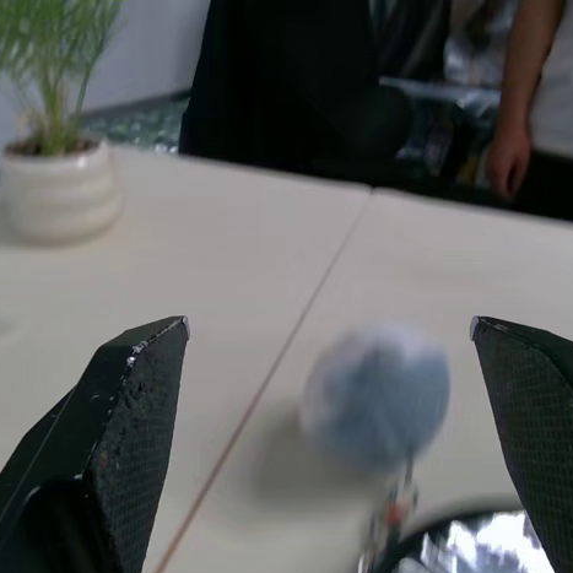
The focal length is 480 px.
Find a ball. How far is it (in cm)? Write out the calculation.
Position in the image: (374, 404)
Edge pixels: (353, 467), (400, 326)
Size in pixels = √((400 − 353)² + (467 − 326)²) = 149 px
Physical size ≈ 6.8 cm
Distance = focal length × physical size / size in pixels = 480 × 6.8 / 149 = 21.9 cm
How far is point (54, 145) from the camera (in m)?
0.40
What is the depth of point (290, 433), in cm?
26.4
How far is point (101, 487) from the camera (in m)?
0.06
